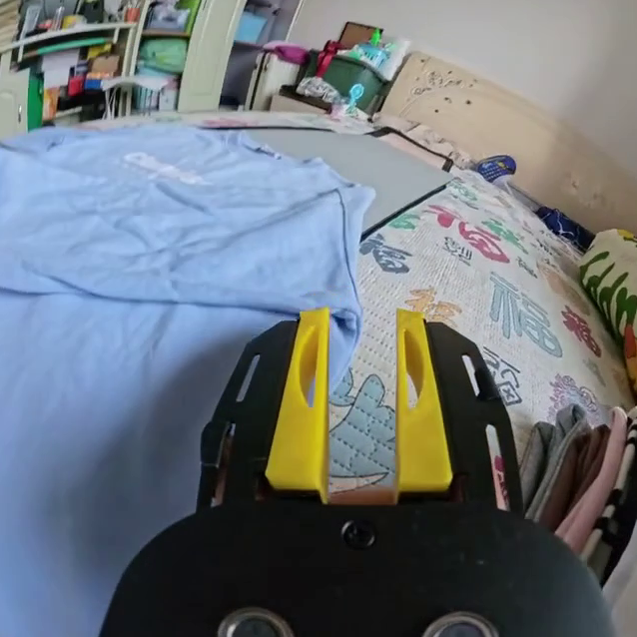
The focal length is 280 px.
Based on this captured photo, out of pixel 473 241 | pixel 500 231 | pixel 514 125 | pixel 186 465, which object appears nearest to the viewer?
pixel 186 465

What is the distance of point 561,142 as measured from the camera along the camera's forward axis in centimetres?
138.3

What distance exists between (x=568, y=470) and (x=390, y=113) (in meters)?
2.675

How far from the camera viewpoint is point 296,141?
78.9cm

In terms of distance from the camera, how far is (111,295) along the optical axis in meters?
0.226

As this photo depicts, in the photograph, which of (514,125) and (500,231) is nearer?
(500,231)

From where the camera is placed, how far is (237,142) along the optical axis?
590mm

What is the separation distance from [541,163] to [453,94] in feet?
2.986

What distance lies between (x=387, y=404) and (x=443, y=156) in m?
1.913

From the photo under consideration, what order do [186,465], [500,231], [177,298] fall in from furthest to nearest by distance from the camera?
[500,231], [177,298], [186,465]

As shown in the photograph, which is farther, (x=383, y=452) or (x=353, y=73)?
(x=353, y=73)

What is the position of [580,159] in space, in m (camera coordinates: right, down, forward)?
(1.964, -1.263, 1.343)

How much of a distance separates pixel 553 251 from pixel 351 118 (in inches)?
63.08

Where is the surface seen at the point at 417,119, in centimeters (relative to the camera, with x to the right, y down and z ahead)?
(76.7, -167.1, 191.3)

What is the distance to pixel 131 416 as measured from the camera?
0.170 m

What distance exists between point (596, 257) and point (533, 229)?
15.27 inches

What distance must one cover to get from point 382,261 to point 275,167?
12.21 inches

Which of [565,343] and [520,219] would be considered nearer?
[565,343]

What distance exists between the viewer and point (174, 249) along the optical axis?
28.8 centimetres

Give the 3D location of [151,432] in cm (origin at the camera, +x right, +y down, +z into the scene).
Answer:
(-11.7, 7.6, 17.0)

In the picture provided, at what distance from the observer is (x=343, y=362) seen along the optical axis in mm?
263

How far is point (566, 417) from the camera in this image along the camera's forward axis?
0.223 m

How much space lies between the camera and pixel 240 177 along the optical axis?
1.503 ft
